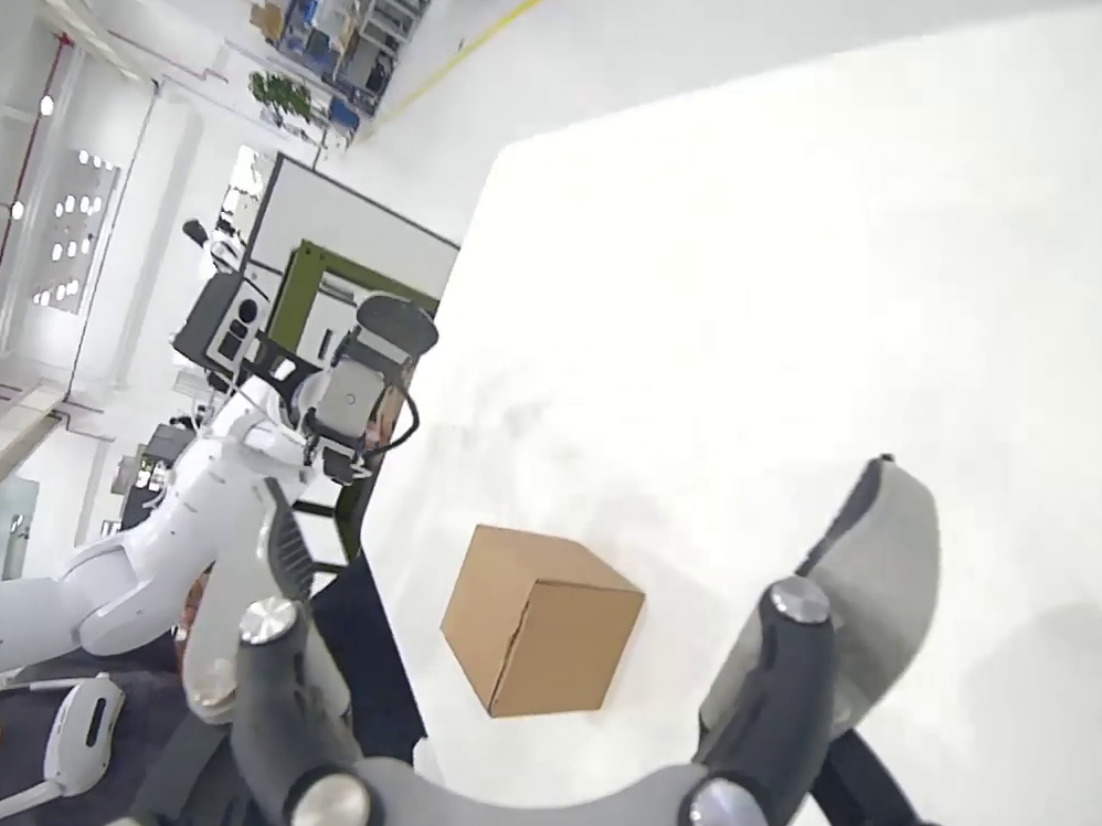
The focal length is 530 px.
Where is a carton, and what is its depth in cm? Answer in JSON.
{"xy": [541, 637], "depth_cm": 29.3}
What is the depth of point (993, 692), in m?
0.173
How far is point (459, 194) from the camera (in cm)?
302.7
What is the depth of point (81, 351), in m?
5.627
